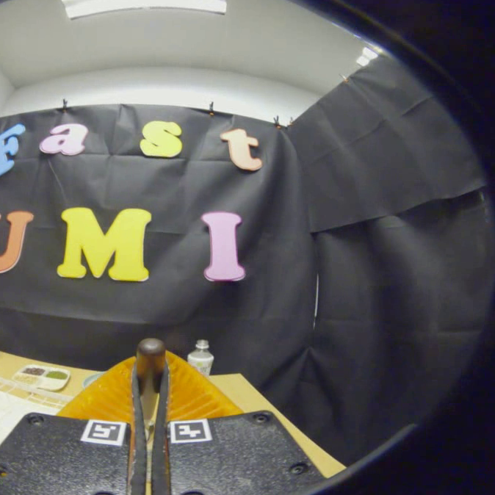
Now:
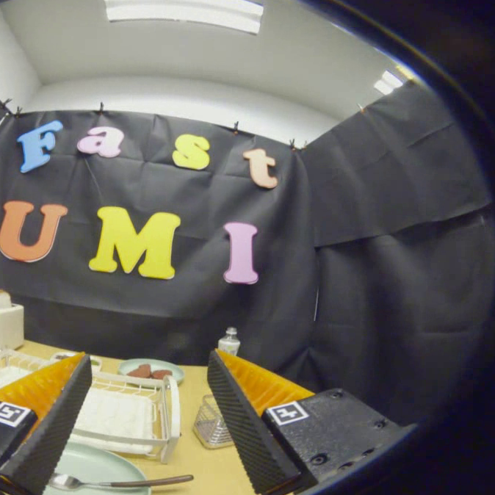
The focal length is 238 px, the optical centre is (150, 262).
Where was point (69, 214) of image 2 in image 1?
[35, 220]
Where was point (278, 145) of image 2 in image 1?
[261, 123]
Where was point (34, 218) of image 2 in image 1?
[2, 227]
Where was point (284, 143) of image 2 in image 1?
[267, 121]
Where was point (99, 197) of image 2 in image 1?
[63, 199]
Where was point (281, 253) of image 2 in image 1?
[272, 242]
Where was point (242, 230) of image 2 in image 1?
[223, 221]
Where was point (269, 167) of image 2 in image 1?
[251, 147]
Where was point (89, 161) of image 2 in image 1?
[53, 161]
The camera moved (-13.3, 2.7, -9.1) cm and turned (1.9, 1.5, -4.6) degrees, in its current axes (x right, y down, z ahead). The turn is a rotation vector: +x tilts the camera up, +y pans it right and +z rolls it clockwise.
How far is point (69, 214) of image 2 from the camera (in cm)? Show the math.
In image 1: (35, 220)
Lens distortion: too large to triangulate
Estimated depth ≈ 96.7 cm
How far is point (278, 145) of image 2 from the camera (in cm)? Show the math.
In image 1: (261, 123)
Lens distortion: too large to triangulate
Estimated depth ≈ 111.7 cm
